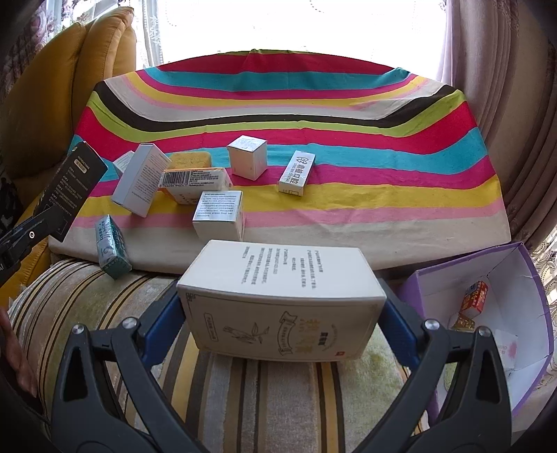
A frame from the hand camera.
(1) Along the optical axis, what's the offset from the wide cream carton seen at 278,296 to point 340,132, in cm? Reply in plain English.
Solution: Point 340,132 is farther by 30.7 centimeters.
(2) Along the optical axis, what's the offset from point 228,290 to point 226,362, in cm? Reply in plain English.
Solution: Point 226,362 is farther by 2.2 centimeters.
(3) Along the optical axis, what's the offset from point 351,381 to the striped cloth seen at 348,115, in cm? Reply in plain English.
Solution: The striped cloth seen at 348,115 is farther by 37.0 centimeters.
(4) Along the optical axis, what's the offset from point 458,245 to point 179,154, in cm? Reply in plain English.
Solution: Point 179,154 is farther by 6.3 centimeters.
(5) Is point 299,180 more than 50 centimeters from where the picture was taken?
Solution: nope
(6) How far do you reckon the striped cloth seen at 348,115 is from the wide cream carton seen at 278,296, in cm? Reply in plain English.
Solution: I get 50.2 centimeters.
